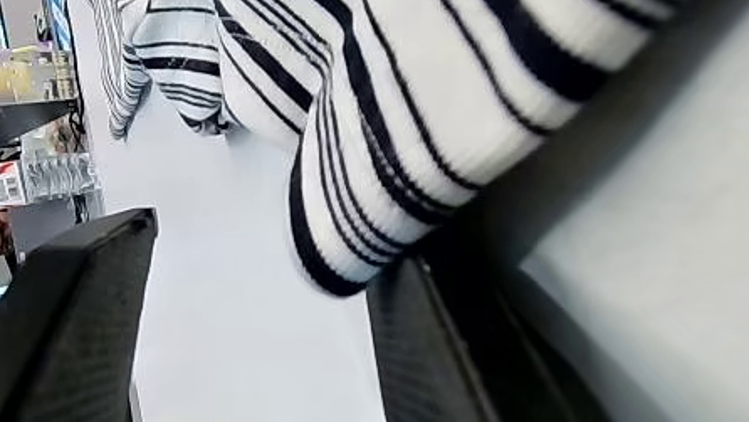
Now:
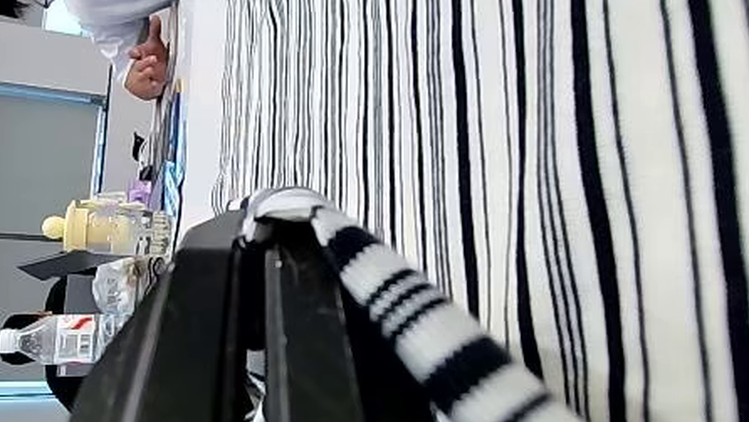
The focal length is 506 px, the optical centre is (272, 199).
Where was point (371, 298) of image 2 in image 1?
moved
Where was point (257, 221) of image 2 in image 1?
moved
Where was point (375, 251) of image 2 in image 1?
moved
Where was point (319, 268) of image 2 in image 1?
on the gripper
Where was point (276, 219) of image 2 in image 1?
moved
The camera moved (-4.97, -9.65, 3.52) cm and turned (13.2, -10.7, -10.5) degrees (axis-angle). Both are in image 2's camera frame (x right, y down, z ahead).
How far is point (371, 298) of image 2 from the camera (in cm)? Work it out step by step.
Match in image 1: it moved, so can't triangulate
Depth ~ 6.8 cm
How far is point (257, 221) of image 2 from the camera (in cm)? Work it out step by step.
Match in image 1: it moved, so can't triangulate
Depth ~ 8.1 cm
